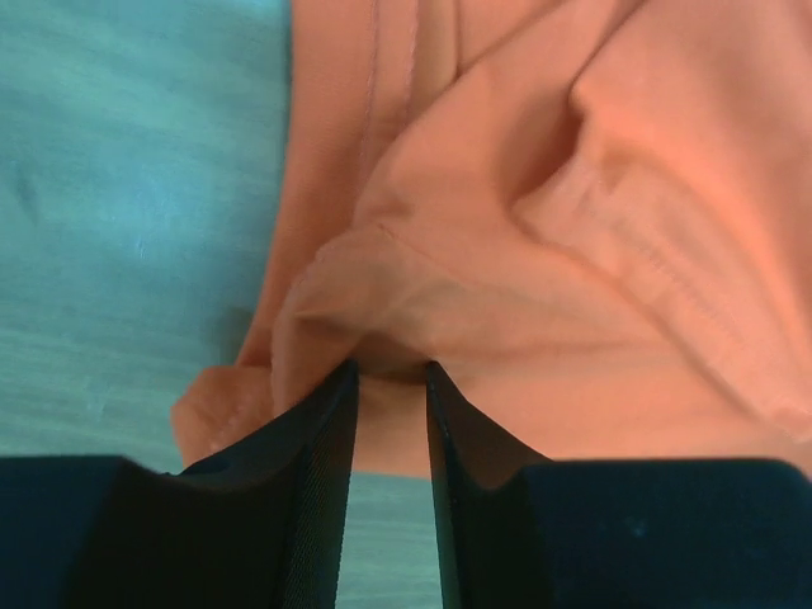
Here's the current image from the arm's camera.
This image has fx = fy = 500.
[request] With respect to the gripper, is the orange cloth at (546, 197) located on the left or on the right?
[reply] Right.
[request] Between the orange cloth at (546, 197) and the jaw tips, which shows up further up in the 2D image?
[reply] The orange cloth at (546, 197).
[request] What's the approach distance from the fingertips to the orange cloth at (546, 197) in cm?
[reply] Roughly 3.2 centimetres.
